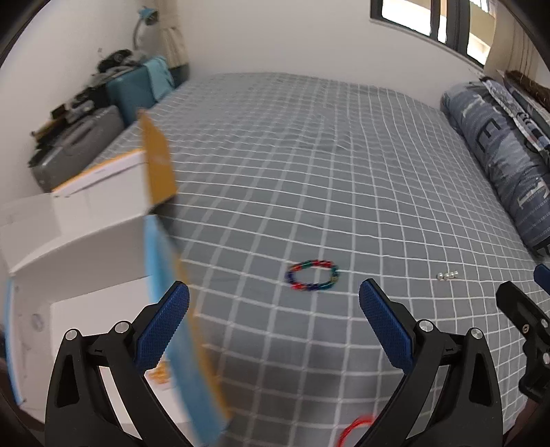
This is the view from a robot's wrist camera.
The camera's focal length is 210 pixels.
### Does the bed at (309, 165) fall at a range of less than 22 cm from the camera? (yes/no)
No.

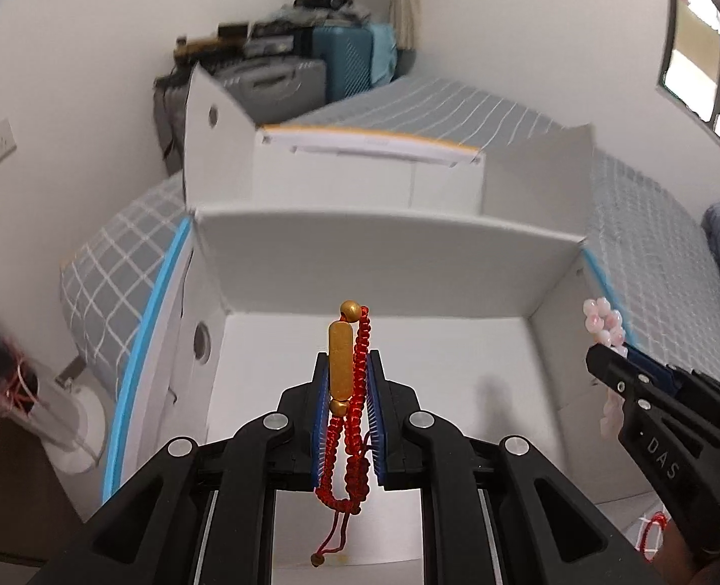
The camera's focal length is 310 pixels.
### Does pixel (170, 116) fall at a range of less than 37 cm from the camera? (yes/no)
No.

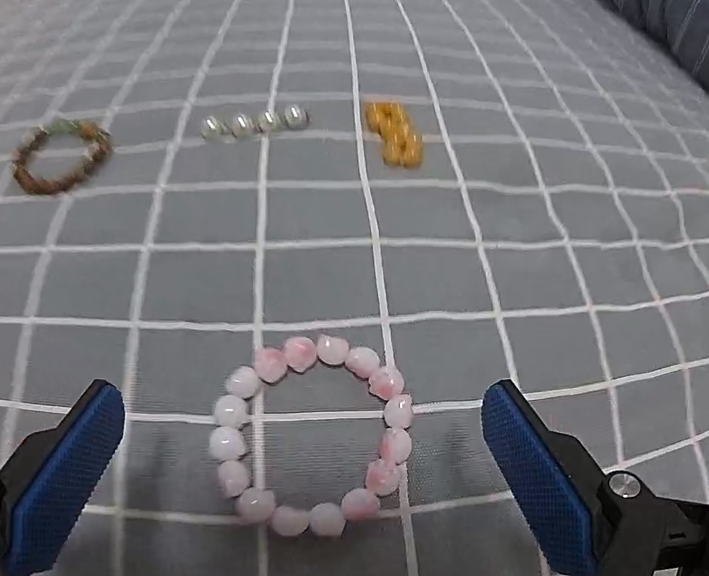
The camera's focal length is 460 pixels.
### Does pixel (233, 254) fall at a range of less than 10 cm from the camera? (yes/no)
No.

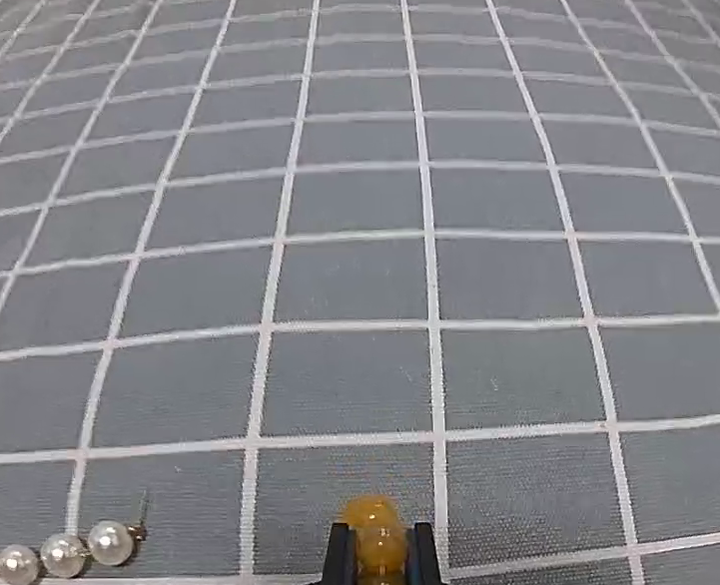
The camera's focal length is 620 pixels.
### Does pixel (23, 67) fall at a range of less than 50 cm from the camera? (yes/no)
Yes.

